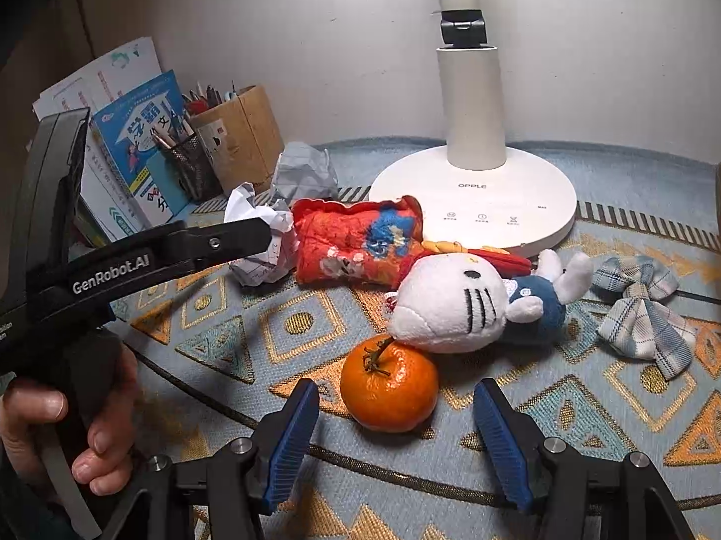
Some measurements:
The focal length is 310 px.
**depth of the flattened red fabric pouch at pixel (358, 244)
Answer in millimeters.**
168

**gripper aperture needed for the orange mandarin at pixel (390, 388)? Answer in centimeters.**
3.9

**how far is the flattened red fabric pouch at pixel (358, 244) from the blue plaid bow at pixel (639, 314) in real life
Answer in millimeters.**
157

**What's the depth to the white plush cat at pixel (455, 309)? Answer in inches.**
4.3

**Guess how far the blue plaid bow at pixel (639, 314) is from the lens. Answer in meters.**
0.118

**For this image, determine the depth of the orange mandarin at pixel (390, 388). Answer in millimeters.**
106

